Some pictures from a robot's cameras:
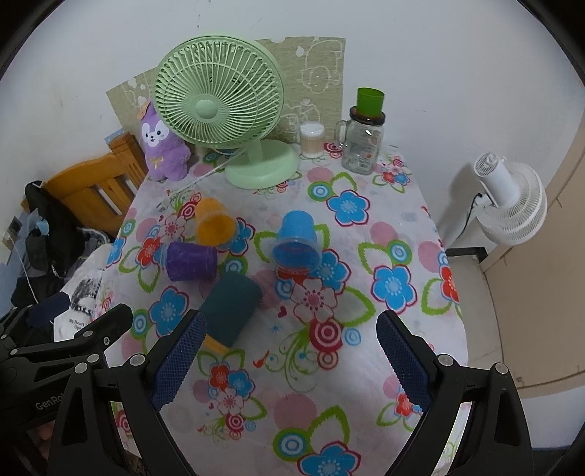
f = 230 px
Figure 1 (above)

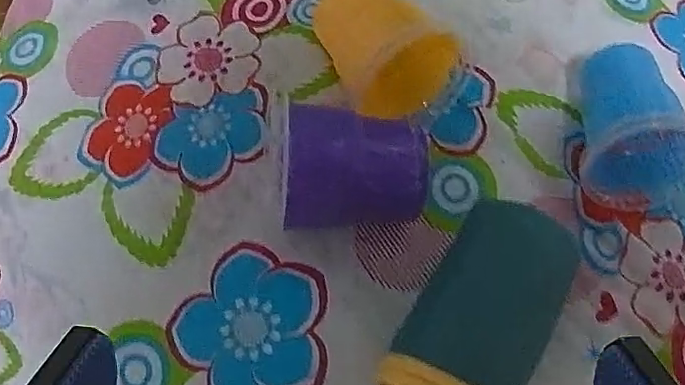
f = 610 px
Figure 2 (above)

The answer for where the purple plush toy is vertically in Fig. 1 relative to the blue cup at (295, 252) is up.
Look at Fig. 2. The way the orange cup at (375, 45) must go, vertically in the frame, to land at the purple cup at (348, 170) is down.
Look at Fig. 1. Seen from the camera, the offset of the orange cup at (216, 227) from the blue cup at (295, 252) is 5 inches to the left, 2 inches up and 0 inches forward.
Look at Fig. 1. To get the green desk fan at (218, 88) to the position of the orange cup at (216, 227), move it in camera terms 1 inch to the left, 7 inches down and 5 inches forward.
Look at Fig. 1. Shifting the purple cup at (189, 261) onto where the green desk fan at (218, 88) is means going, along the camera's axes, 2 inches to the right, 9 inches up and 3 inches back.
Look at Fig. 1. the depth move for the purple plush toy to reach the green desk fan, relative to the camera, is closer
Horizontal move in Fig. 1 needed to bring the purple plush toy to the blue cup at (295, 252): right.
